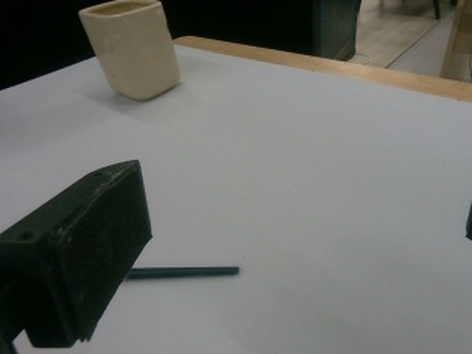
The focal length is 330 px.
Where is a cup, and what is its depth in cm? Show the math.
Pixel: (132, 48)
Endpoints: (99, 59), (171, 38)
Apparent size = √((171 - 99)² + (59 - 38)²) = 75 px
Real size ≈ 9.4 cm
Depth = focal length × real size / apparent size = 330 × 9.4 / 75 = 41.4 cm
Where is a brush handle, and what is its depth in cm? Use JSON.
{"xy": [185, 272], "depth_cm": 22.4}
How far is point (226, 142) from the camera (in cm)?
34.8
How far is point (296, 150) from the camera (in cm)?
32.9
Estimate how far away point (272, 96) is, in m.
0.424
